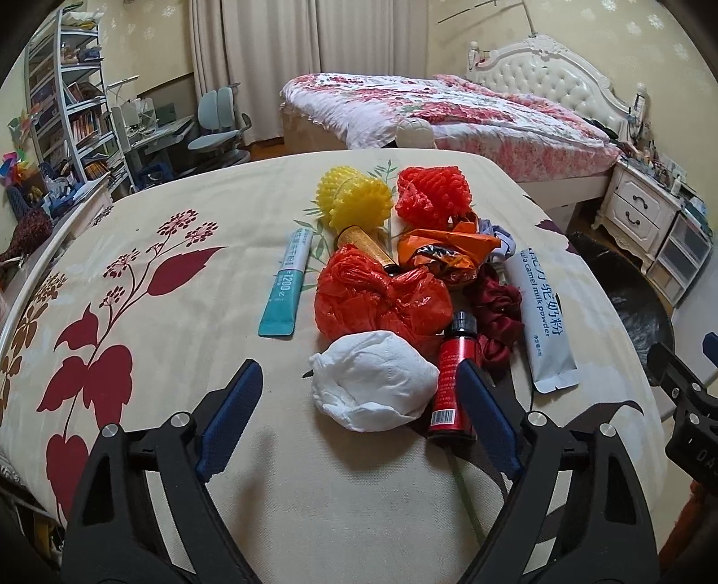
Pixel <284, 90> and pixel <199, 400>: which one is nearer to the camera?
pixel <199, 400>

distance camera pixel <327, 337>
14.8 cm

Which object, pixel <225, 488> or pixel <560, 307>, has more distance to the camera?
pixel <560, 307>

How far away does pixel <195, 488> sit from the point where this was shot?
4.2 cm

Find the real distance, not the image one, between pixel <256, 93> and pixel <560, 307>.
293.9 cm

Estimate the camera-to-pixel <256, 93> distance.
206.4 cm

